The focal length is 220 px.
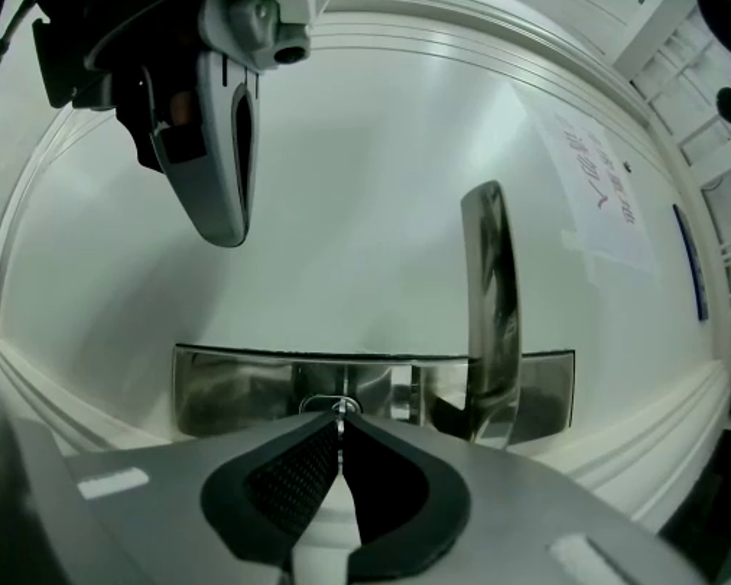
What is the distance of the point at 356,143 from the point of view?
185 mm

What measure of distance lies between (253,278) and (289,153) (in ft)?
0.402

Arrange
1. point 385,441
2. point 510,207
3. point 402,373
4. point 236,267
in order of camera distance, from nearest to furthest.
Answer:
1. point 385,441
2. point 402,373
3. point 236,267
4. point 510,207

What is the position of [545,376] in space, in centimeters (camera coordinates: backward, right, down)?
(-14.3, 14.7, 6.5)

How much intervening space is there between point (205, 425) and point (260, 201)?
18.3 centimetres

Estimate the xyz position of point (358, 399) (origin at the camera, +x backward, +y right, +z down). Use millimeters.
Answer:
(-125, -4, 66)

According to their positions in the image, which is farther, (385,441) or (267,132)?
(267,132)

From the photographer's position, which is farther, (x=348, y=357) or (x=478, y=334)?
(x=348, y=357)

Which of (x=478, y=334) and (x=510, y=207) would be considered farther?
(x=510, y=207)

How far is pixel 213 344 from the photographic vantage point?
13.8 cm

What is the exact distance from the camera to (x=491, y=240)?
91 mm

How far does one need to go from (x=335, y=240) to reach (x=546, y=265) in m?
0.187

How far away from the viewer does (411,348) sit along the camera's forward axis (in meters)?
0.147

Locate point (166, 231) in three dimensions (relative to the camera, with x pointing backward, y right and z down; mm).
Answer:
(-155, -183, -60)

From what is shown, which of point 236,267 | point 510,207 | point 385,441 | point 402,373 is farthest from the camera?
point 510,207

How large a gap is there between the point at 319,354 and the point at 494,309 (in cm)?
10.9

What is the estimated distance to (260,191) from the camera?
0.168 m

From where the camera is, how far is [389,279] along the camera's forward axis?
0.158 meters

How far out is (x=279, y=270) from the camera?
0.155 metres

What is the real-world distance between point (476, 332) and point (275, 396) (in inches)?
4.85

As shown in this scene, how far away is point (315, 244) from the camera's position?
0.161m

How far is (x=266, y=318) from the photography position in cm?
14.6

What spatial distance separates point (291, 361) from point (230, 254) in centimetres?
9.8
